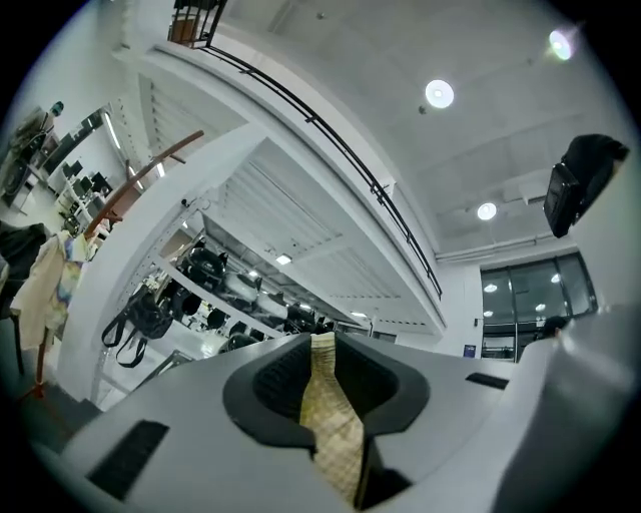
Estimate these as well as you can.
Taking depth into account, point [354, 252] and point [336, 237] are 41cm apart.
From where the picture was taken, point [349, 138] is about 280cm away.
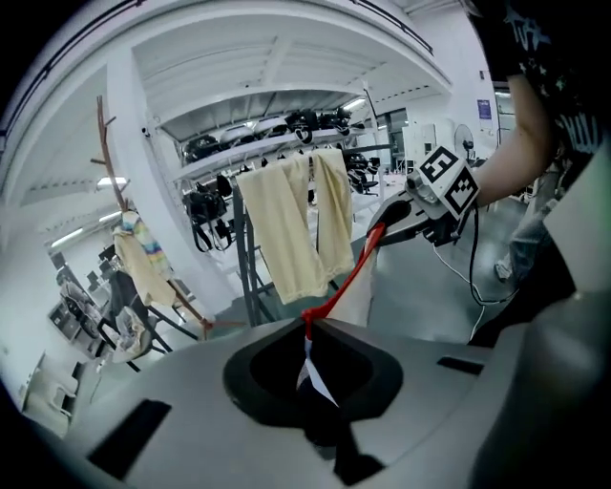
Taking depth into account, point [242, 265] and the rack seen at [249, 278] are 6cm apart.
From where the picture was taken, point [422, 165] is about 17cm away.
